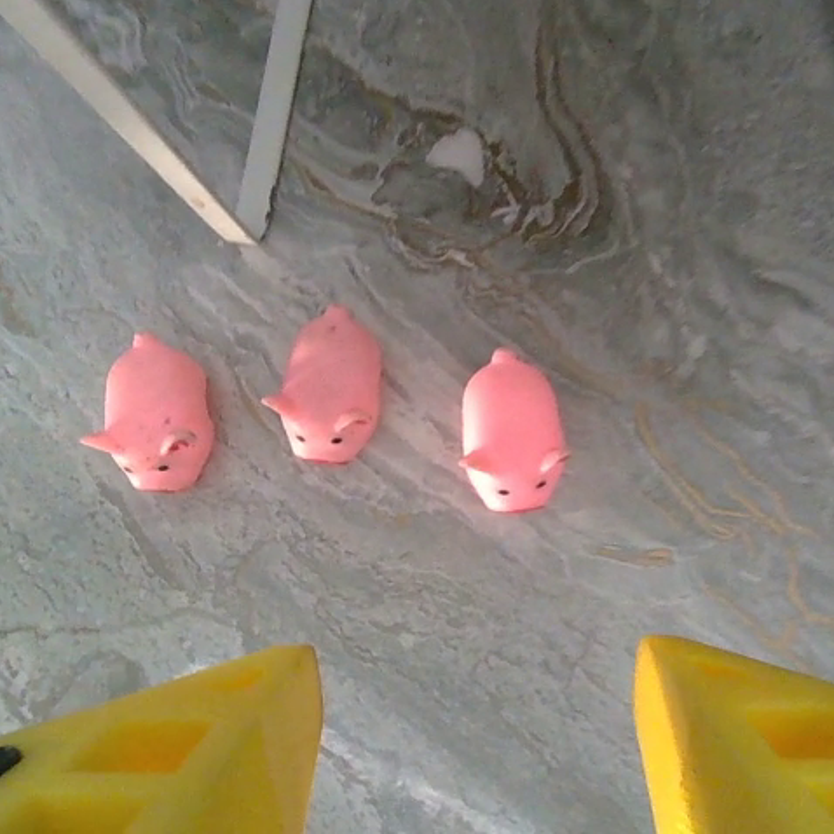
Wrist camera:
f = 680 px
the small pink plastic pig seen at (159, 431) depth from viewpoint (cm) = 20.7
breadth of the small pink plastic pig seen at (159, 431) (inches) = 1.4
